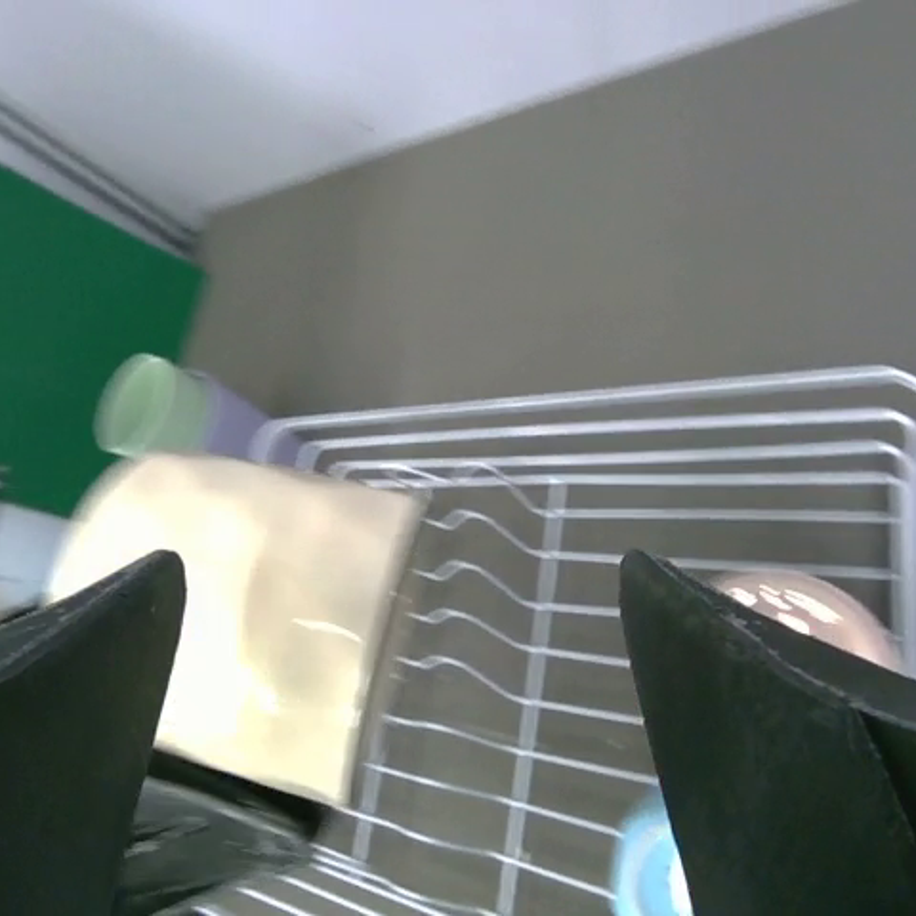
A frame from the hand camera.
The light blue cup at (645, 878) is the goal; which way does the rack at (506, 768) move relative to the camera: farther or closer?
closer
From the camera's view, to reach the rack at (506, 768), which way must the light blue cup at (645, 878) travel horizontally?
left
